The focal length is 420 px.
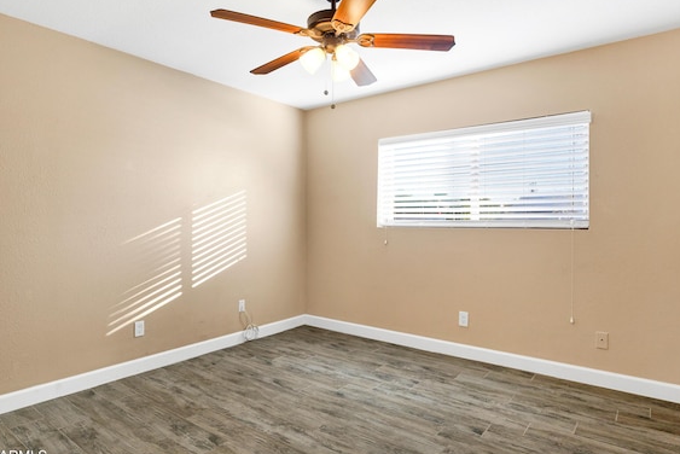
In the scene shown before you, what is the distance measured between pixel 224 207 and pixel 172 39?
4.85 ft

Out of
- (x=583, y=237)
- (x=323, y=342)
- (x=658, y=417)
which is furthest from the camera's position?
(x=323, y=342)

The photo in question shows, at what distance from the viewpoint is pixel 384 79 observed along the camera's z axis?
3632mm

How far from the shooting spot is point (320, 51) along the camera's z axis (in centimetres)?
219

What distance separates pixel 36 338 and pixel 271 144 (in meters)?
2.57

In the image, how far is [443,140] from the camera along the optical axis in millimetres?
3693

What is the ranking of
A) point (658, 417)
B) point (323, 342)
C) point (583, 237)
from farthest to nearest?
point (323, 342)
point (583, 237)
point (658, 417)

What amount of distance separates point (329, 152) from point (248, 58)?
1523 mm

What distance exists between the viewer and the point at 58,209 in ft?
9.21

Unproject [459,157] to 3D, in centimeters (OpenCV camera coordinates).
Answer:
(104, -61, 360)

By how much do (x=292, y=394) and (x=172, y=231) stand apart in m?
1.64

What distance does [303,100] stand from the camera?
4331 millimetres

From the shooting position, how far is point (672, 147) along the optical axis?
105 inches

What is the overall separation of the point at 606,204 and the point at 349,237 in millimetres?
2314

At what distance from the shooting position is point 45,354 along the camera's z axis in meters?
2.76

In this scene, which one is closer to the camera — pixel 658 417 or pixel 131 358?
pixel 658 417

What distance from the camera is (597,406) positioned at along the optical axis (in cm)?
263

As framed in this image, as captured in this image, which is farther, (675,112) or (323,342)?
(323,342)

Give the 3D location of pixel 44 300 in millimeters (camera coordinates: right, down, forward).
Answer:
(-1922, 474, 2751)

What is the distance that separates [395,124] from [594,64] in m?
1.68

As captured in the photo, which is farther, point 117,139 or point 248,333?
point 248,333

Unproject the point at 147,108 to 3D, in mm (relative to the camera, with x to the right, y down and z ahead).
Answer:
(-1504, -934, 3283)

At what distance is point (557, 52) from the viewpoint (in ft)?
9.94
